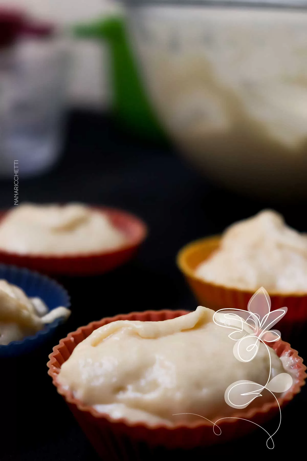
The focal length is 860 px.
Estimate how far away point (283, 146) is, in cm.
43.1
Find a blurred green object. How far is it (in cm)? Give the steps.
Pixel: (124, 78)
Edges: (100, 20), (152, 139)
Span in the image = sqrt((152 - 100)**2 + (139 - 20)**2) = 130 px
Physical span ~ 9.5 cm
Depth = focal length * physical span / span in the image = 860 * 9.5 / 130 = 62.8 cm
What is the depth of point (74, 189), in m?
0.523
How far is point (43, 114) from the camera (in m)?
0.548
